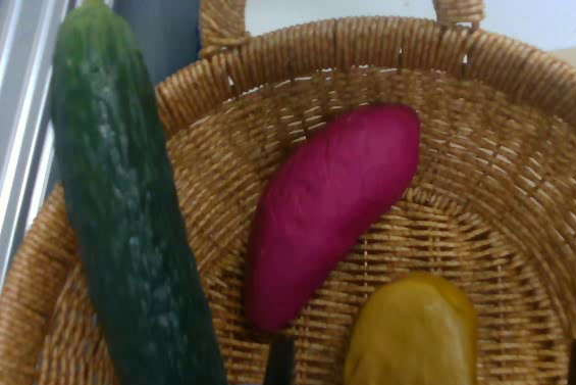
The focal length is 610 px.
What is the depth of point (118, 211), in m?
0.210
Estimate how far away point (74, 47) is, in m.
0.213
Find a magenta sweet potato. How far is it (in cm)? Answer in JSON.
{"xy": [326, 208], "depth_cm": 25.0}
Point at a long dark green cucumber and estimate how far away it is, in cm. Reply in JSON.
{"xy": [127, 235], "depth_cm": 21.0}
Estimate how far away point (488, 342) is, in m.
0.269
